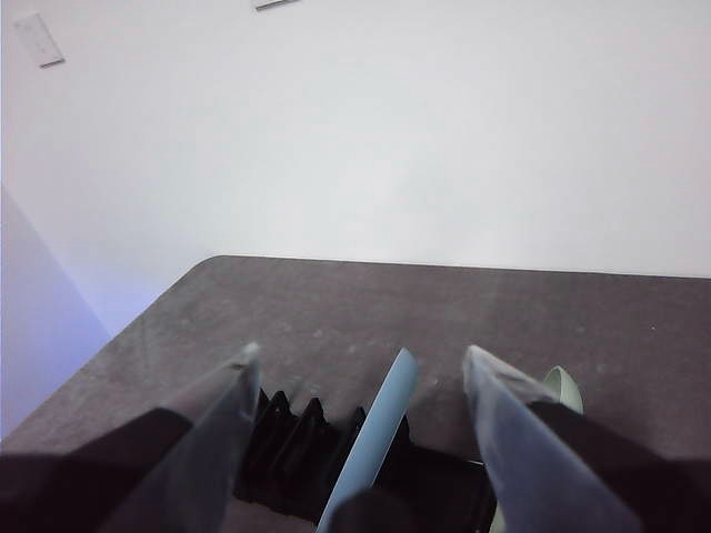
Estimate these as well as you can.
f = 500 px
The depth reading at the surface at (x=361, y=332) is 0.80 metres.
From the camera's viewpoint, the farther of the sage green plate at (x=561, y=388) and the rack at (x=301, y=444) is the rack.
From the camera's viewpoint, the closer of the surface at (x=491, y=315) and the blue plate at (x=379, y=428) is the blue plate at (x=379, y=428).
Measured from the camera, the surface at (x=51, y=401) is 0.85 metres away.
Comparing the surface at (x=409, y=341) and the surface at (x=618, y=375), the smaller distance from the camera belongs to the surface at (x=618, y=375).
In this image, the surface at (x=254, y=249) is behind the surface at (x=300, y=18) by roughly 0.35 metres.
